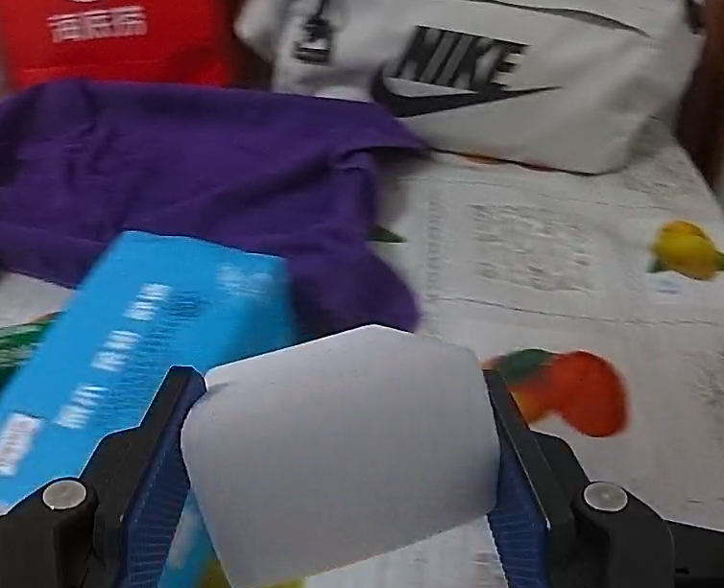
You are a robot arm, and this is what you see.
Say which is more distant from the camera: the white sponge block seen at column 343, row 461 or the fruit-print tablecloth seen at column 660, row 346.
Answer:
Looks like the fruit-print tablecloth.
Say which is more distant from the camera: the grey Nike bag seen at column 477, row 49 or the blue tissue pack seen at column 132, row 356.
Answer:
Looks like the grey Nike bag.
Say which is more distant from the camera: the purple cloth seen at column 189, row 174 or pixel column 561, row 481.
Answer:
Looks like the purple cloth seen at column 189, row 174.
